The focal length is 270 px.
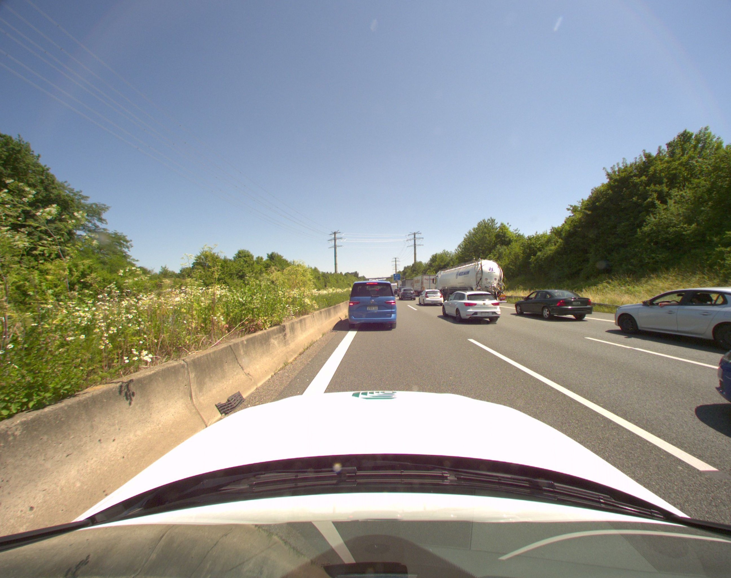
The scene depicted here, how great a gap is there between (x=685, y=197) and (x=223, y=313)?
32.3 metres

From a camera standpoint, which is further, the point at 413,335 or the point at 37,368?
the point at 413,335

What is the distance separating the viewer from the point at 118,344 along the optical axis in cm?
259

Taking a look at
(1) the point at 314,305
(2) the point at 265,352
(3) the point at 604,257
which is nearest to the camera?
(2) the point at 265,352

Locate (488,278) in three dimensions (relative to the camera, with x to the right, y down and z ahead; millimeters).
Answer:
(8964, -675, 20879)

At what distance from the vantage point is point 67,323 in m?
2.36

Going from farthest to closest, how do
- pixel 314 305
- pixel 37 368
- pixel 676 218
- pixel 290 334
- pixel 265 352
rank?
pixel 676 218 → pixel 314 305 → pixel 290 334 → pixel 265 352 → pixel 37 368

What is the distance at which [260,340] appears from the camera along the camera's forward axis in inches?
191

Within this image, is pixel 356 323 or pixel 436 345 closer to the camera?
pixel 436 345

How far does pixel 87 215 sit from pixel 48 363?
1.48 m

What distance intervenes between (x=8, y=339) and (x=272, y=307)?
361cm

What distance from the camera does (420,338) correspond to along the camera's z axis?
27.6ft

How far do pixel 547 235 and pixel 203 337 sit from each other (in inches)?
1664

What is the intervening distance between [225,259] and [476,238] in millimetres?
47205

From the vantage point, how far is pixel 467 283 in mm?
23344

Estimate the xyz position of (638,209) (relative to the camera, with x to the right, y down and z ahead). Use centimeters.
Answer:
(2179, -621, 2222)

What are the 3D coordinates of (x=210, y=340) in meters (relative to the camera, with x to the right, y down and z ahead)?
(-2.38, 0.77, 4.06)

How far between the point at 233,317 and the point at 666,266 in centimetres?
2726

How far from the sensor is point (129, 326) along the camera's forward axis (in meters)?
2.99

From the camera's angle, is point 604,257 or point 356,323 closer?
point 356,323

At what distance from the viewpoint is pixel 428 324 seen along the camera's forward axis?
11.6m

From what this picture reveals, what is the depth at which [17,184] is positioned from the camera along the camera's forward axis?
2.23m

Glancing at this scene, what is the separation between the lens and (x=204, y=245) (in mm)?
3959
